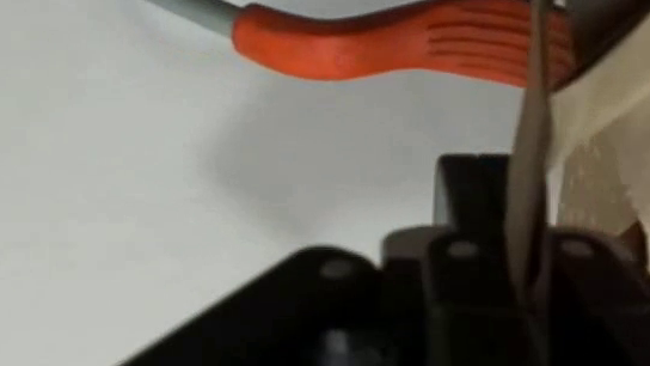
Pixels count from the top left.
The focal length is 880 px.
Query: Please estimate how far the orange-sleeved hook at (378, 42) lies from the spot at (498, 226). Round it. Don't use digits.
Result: Twelve centimetres.
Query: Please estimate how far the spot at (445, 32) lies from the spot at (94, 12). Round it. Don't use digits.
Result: Thirty-eight centimetres.
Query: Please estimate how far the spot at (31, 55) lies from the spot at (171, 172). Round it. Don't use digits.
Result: Twelve centimetres.
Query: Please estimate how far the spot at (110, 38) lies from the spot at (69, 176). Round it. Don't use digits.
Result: Ten centimetres.
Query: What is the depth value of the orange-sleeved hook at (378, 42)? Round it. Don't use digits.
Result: Twenty-four centimetres.
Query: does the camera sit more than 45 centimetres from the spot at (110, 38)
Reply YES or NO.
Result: YES.
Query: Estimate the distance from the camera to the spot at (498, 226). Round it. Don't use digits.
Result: Fourteen centimetres.
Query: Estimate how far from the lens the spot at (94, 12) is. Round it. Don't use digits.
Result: Fifty-six centimetres.
